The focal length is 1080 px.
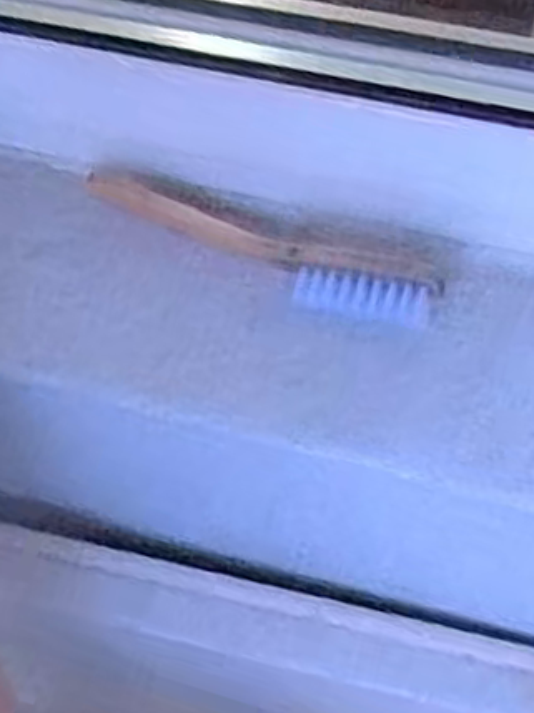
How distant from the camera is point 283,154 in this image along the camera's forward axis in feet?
1.844

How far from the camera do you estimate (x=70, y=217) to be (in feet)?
2.012

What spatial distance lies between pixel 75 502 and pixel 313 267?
0.217m

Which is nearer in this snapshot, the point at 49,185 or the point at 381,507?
the point at 381,507

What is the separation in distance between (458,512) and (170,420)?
150 millimetres

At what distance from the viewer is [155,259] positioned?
0.595 m

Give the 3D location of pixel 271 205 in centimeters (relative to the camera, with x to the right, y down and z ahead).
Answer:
(0.3, -8.4, 60.0)

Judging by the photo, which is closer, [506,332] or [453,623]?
[506,332]

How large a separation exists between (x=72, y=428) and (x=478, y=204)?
24.9cm

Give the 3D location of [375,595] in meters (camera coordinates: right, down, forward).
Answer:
(0.062, 0.135, 0.636)

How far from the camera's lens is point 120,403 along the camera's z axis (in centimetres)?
56.4

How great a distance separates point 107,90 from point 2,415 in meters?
0.188

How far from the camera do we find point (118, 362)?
22.49 inches

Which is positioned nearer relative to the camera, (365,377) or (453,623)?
(365,377)

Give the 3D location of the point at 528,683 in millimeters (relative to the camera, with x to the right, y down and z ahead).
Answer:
(140, 174, 602)

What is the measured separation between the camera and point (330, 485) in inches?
21.95

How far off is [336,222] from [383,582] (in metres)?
0.205

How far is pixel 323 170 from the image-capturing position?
22.27 inches

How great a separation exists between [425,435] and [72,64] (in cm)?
26.1

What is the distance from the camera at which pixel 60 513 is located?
26.16 inches

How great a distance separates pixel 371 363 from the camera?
22.13 inches
